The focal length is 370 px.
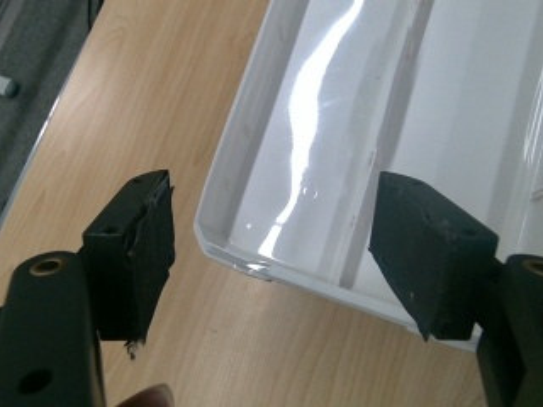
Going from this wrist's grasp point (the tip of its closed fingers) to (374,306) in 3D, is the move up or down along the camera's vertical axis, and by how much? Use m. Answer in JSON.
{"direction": "down", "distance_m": 0.054}

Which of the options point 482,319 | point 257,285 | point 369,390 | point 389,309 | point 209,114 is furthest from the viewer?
point 209,114

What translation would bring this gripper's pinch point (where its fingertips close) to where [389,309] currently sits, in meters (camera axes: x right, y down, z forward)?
(0.057, 0.055, 0.071)

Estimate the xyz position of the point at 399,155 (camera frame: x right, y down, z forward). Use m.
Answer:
(0.073, -0.028, 0.216)

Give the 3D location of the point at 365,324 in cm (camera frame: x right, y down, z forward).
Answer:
(7.6, 9.9, 30.5)

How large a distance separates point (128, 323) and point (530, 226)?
0.638ft

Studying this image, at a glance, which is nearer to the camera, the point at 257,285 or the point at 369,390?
the point at 369,390

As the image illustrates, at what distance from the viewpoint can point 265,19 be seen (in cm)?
23.8

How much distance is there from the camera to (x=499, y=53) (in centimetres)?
21.4

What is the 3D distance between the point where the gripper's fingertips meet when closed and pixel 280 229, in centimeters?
11.5

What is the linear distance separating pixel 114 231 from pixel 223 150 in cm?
14.7

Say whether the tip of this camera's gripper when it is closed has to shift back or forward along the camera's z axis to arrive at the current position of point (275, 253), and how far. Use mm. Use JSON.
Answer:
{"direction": "forward", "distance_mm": 111}

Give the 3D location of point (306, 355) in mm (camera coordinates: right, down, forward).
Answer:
(29, 128, 311)

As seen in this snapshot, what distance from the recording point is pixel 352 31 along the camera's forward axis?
0.240 m

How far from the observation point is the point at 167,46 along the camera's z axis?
0.417m

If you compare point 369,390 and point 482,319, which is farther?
point 369,390

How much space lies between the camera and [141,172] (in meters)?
0.389

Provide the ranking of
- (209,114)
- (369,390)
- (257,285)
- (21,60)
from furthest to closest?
1. (21,60)
2. (209,114)
3. (257,285)
4. (369,390)

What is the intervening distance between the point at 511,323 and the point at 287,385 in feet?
0.913

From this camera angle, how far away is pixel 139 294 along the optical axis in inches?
3.11

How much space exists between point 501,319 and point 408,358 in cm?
25.1

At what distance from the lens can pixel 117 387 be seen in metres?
0.343

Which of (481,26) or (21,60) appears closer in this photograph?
(481,26)

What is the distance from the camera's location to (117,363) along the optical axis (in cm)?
34.8

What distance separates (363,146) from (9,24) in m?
1.862

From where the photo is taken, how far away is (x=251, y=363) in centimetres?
32.0

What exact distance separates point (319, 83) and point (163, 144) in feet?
0.692
